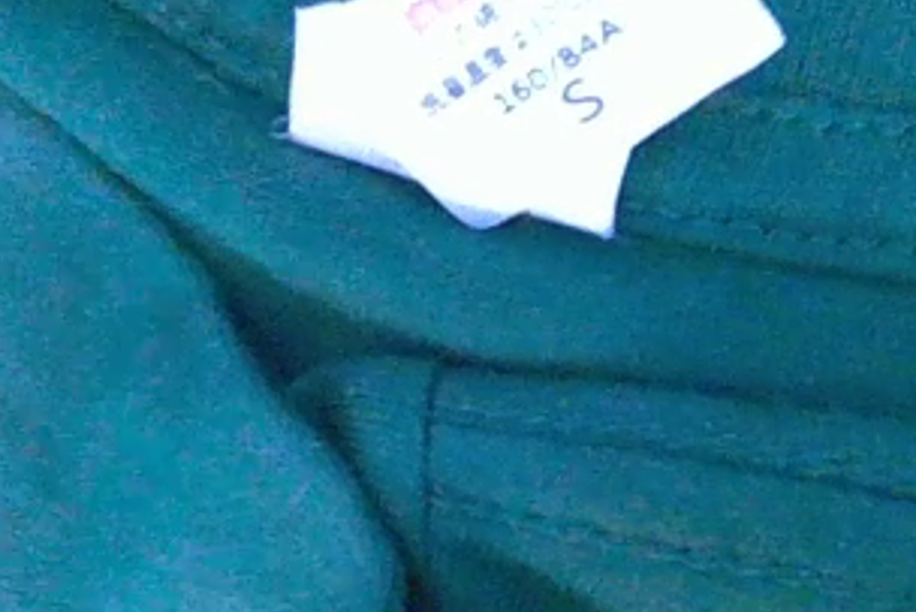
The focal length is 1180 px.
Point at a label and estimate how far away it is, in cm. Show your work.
Location: (504, 85)
Edge pixels: (305, 144), (767, 60)
Span in pixels = sqrt((767 - 305)^2 + (144 - 60)^2) = 470 px
Physical span ≈ 3.6 cm
Depth = focal length * physical span / span in pixels = 1180 * 3.6 / 470 = 9.0 cm
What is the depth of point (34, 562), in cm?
11.2
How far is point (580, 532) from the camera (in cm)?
9.1
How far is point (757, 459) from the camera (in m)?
0.086
